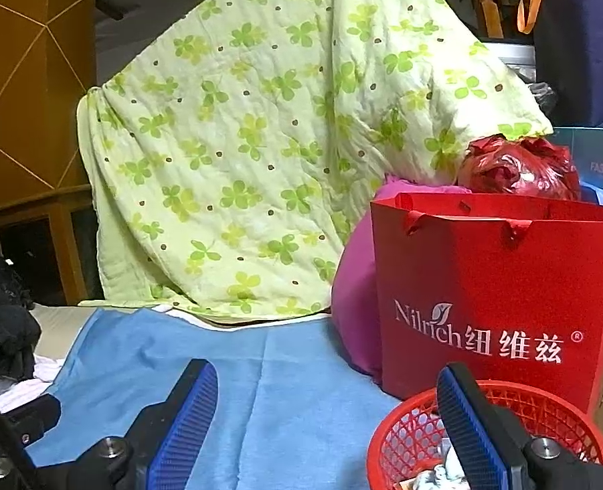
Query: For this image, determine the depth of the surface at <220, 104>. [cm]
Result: About 128.6 centimetres.
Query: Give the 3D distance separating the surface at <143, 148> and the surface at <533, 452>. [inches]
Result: About 55.6 inches.
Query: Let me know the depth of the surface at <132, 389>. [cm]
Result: About 77.0 centimetres.
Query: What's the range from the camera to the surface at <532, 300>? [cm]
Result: About 39.7 centimetres.
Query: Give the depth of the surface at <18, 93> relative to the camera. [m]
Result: About 1.100 metres.
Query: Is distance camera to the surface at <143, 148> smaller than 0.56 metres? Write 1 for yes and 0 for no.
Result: 0
